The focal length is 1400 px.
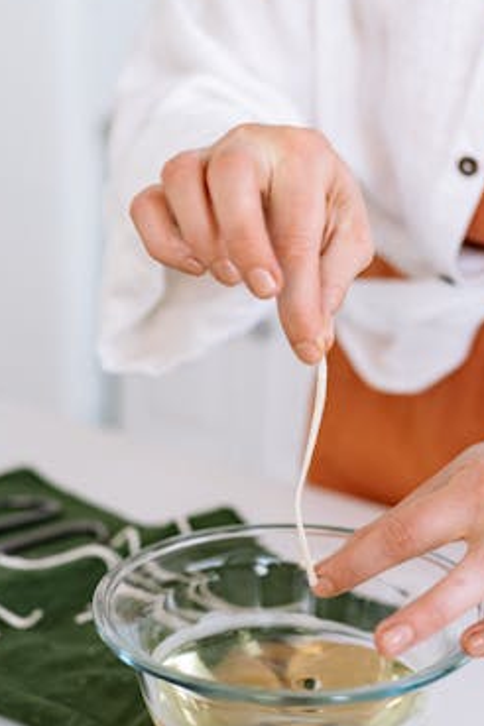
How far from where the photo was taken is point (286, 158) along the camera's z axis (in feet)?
2.38

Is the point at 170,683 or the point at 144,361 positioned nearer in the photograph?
the point at 170,683

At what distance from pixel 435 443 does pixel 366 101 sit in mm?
277

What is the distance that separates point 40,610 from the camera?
2.78 ft

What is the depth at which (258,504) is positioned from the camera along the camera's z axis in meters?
1.03

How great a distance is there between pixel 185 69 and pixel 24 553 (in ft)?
1.21

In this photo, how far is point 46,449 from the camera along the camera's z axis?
45.0 inches

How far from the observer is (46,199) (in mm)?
2636

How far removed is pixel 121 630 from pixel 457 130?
0.47 meters

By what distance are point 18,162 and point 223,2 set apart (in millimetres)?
1680

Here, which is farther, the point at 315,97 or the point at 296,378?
the point at 296,378

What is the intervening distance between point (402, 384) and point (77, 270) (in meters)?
1.65

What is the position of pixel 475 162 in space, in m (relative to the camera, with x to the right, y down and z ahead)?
(0.16, -0.14, 0.97)

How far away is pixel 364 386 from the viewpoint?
3.80ft

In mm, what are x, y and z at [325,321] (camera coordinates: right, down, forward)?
(42, -20, 696)

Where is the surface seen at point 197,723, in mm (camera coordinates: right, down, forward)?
(-20, 162, 623)

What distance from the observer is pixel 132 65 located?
3.47 ft

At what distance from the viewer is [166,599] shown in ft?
2.39

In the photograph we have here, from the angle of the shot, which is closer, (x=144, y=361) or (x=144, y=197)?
(x=144, y=197)

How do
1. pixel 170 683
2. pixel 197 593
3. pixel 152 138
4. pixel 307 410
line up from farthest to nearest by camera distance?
pixel 307 410, pixel 152 138, pixel 197 593, pixel 170 683

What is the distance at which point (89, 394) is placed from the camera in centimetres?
278

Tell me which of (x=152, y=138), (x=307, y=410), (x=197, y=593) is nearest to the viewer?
(x=197, y=593)

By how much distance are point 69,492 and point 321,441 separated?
245mm
